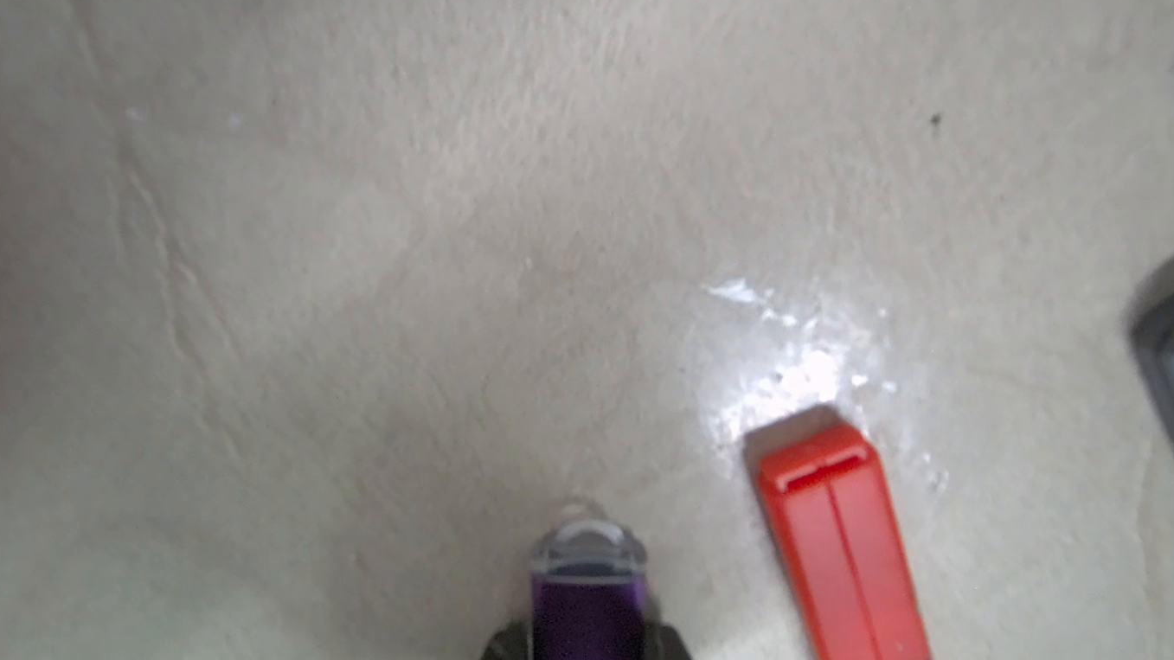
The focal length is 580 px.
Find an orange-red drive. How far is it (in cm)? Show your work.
Pixel: (821, 483)
Endpoints: (804, 616), (911, 580)
Span in the image = √((911 − 804)² + (616 − 580)²) = 113 px
True span ≈ 1.6 cm
Depth = focal length × true span ÷ span in the image = 580 × 1.6 ÷ 113 = 8.2 cm
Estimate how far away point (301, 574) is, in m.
0.082
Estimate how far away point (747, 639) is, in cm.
8.7
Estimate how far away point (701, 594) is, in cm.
8.5
